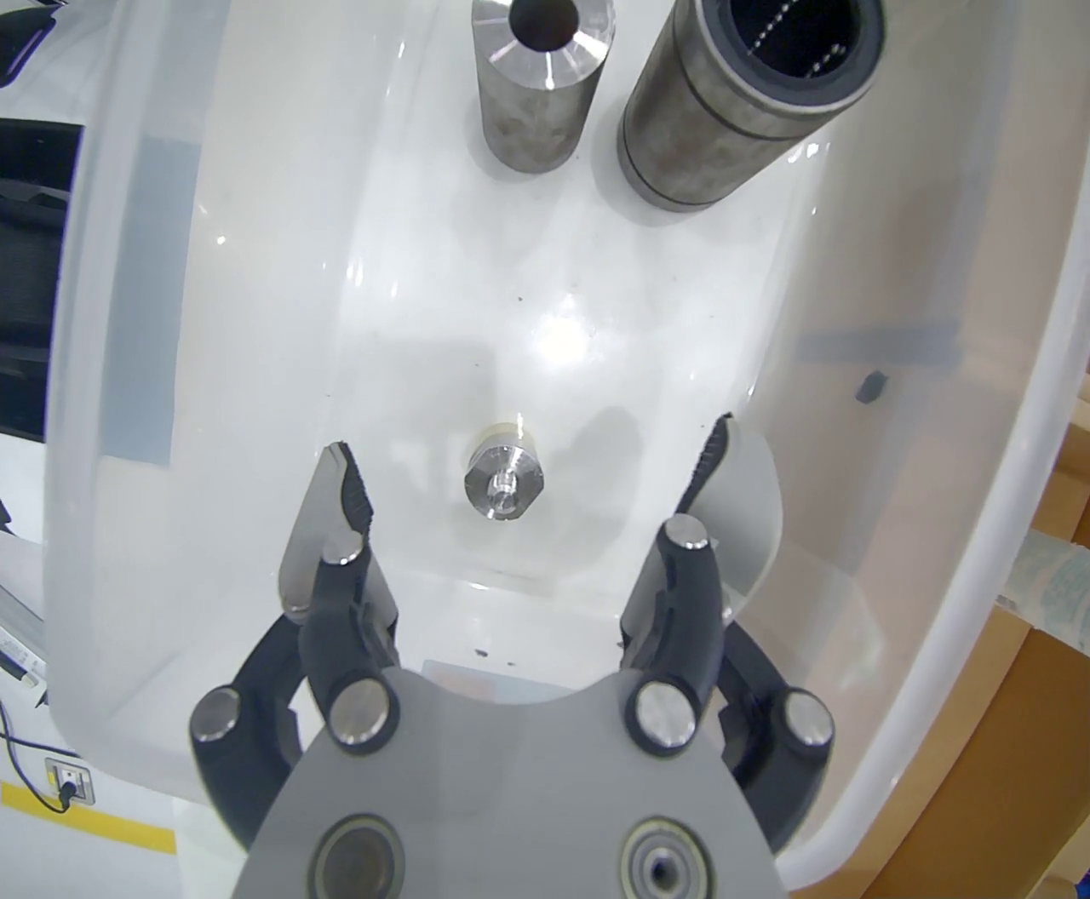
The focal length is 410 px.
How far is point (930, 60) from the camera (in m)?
0.112
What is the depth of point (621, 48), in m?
0.146
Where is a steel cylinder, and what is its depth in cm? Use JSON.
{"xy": [542, 76], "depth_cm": 10.3}
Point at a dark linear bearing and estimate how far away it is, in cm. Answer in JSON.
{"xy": [742, 92], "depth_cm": 8.7}
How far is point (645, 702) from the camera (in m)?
0.056
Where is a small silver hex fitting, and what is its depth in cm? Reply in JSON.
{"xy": [503, 484], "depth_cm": 12.5}
